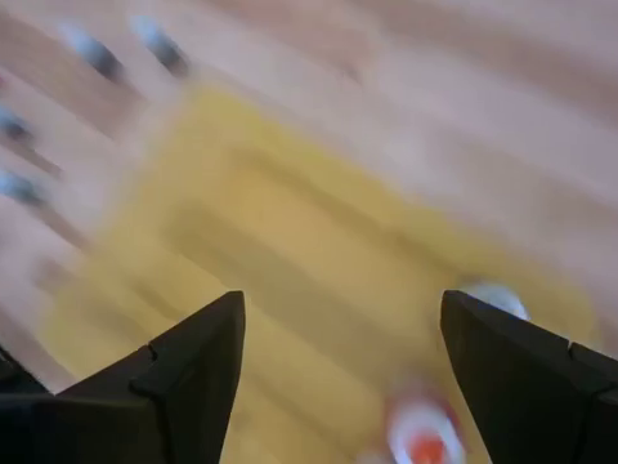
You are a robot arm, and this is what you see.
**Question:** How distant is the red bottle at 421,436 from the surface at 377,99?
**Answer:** approximately 0.223 m

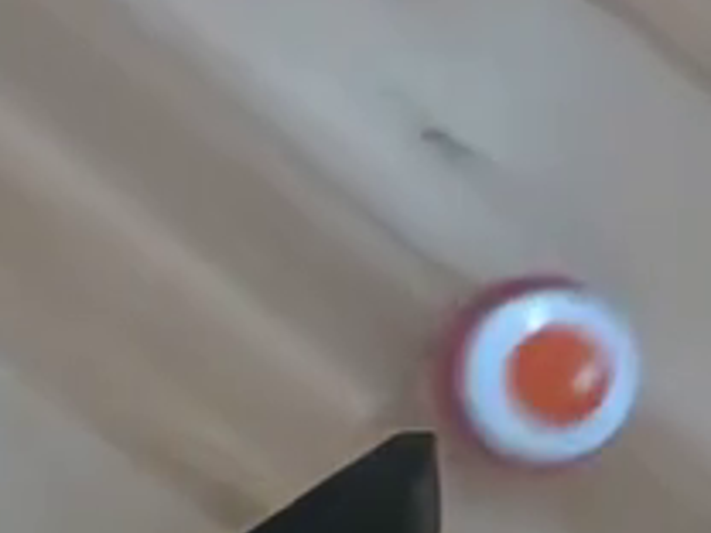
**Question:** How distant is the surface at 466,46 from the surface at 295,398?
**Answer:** approximately 0.095 m

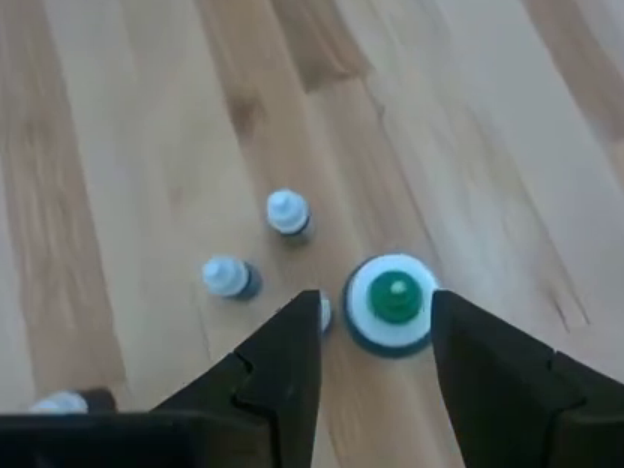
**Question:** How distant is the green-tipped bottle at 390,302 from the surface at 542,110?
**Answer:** approximately 0.170 m

